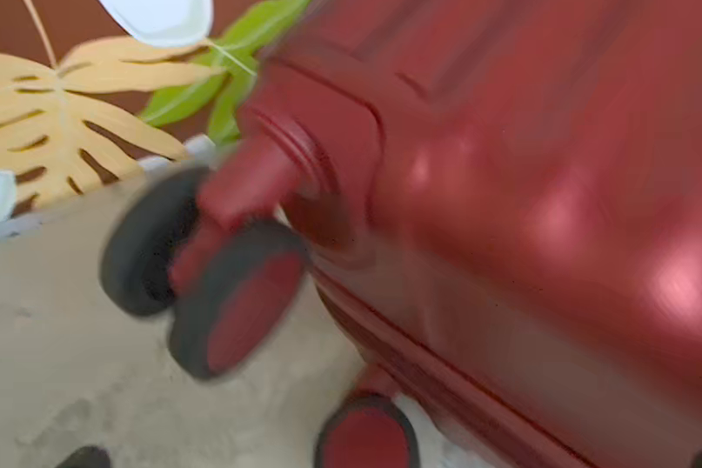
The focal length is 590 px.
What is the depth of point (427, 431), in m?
0.351
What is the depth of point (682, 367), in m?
0.134
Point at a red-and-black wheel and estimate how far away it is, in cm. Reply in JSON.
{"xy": [163, 216], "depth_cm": 18.2}
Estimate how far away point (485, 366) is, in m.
0.194
